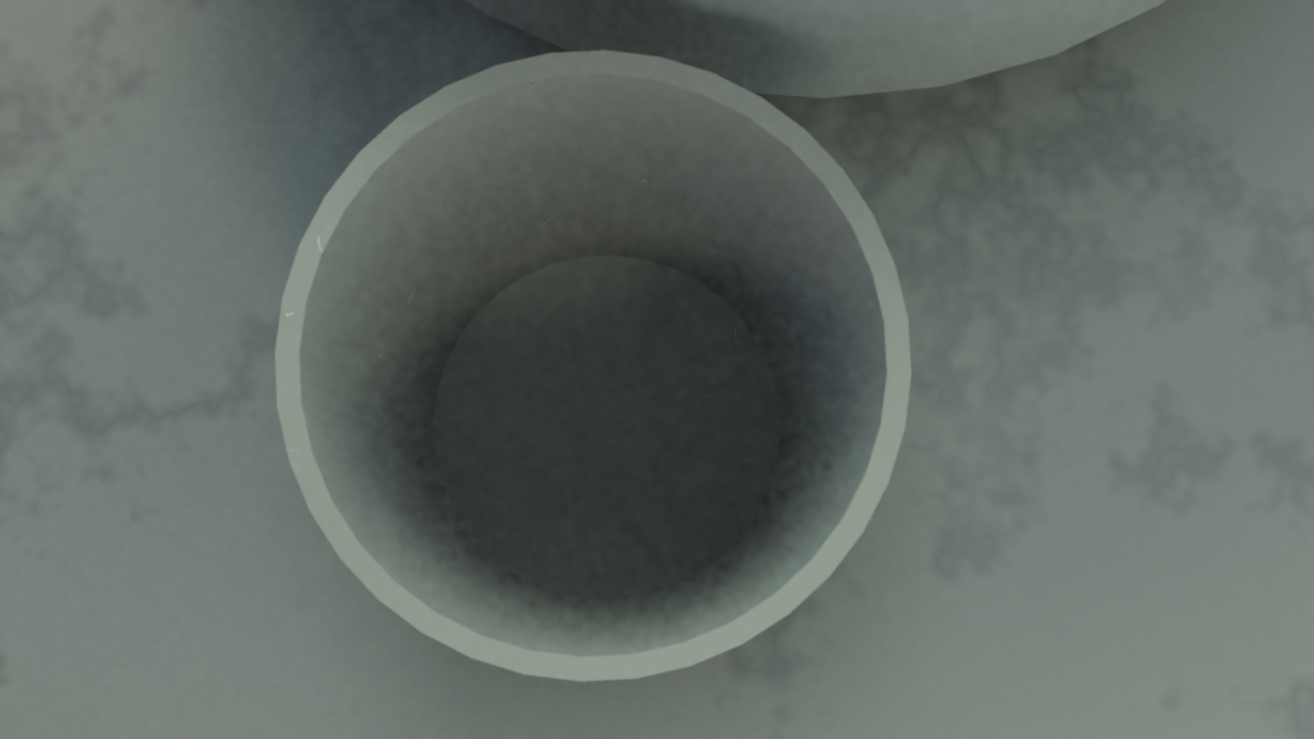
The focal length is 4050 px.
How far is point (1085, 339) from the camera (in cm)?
57.5
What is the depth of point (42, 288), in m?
0.577
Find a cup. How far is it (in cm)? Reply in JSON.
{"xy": [592, 366], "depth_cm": 57.1}
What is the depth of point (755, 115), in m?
0.501
